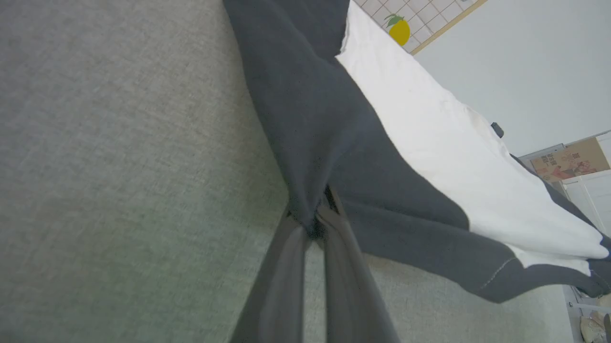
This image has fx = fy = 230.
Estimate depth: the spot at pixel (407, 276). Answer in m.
0.191 m
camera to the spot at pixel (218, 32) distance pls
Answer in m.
0.168 m
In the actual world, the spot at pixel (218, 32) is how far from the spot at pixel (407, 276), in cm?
24.1 cm
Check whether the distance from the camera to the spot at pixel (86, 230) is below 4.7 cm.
No
